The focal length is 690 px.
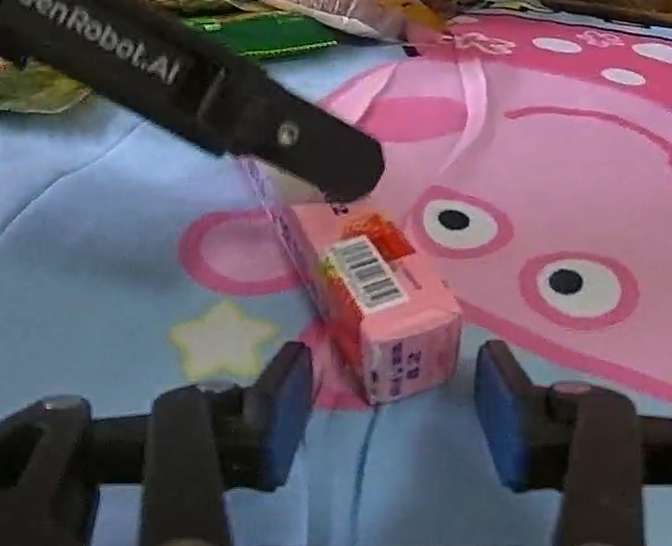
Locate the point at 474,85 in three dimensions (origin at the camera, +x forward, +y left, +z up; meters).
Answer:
(0.299, -0.062, 0.083)

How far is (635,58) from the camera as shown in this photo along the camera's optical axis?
0.347 metres

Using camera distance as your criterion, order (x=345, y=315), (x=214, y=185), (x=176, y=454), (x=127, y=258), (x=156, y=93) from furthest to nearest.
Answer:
(x=214, y=185), (x=127, y=258), (x=345, y=315), (x=156, y=93), (x=176, y=454)

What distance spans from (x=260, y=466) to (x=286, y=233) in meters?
0.111

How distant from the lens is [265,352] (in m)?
0.169

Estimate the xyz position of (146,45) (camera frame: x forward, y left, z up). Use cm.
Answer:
(11.9, 3.5, 4.0)

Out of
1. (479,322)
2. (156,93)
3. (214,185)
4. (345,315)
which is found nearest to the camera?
(156,93)

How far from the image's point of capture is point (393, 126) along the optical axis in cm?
26.3

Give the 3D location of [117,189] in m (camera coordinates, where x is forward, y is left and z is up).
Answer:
(0.228, 0.075, 0.027)

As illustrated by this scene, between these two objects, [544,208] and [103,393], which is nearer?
[103,393]

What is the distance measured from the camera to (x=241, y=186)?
230mm

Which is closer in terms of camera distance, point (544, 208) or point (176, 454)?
point (176, 454)

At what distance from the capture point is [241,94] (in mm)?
129

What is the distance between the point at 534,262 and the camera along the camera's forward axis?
0.196 m

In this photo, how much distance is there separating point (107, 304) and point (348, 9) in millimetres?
194

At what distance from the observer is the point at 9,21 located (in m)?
0.108

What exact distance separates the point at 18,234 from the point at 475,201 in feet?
0.484

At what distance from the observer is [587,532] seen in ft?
0.206

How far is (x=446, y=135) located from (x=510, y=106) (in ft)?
0.149

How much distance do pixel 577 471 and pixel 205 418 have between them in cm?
4.6

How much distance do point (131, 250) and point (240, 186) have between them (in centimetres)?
4.6

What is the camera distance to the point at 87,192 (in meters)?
0.226

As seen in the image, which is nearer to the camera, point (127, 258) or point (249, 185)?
point (127, 258)
